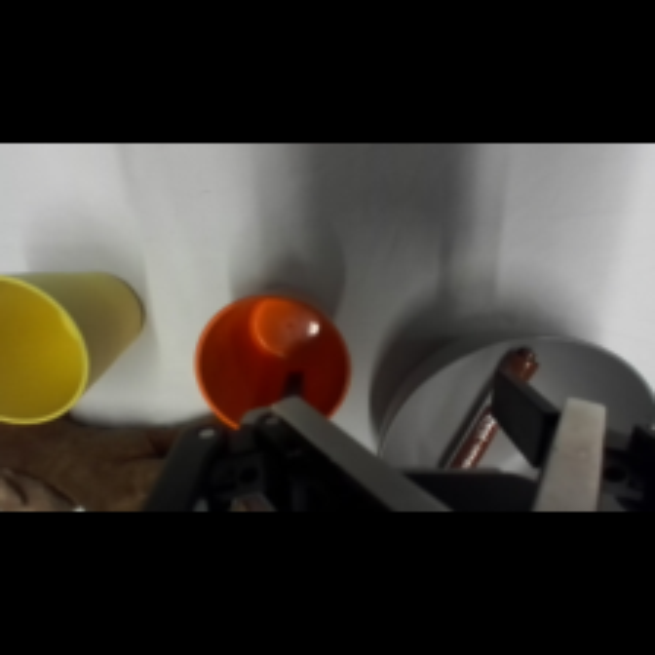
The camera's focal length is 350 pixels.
point-to-point distance the spot at (4, 264)–the yellow cup at pixel (57, 346) (centimetres): 7
range to the orange cup at pixel (273, 361) (centimetres): 25
the yellow cup at pixel (57, 346) observed depth (centimetres): 23
the spot at (416, 326) camera depth (centimetres): 25
camera range to the spot at (633, 343) (centimetres): 26
